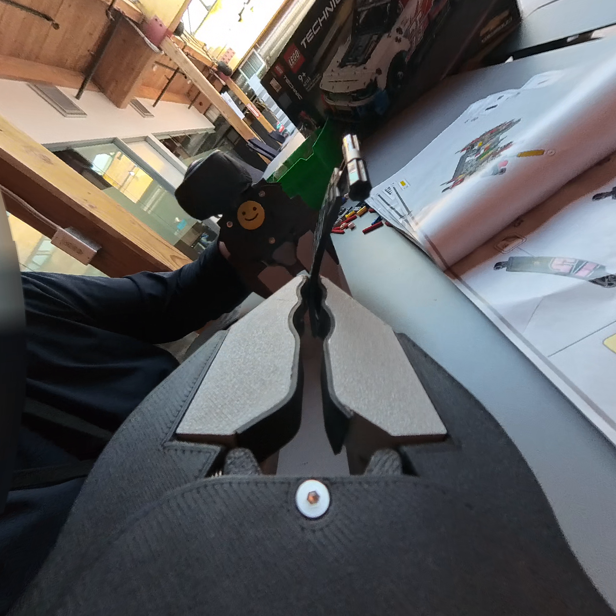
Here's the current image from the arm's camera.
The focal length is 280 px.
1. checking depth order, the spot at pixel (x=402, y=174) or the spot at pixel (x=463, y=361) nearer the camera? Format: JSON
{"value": "spot at pixel (x=463, y=361)"}
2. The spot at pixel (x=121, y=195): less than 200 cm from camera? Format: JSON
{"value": false}
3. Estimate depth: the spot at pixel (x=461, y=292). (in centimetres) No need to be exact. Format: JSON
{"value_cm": 21}
